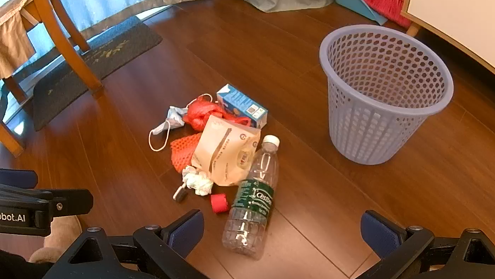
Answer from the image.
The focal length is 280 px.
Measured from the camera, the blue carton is 61 centimeters away.
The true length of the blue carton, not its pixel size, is 14 centimeters.
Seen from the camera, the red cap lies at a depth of 51 centimeters.
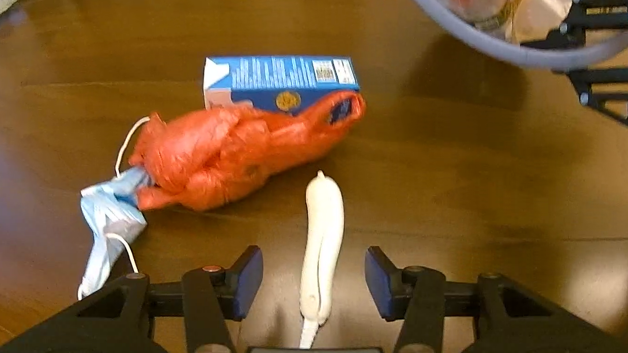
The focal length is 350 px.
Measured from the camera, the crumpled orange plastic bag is 24 centimeters away.
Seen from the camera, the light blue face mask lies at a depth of 22 centimeters.
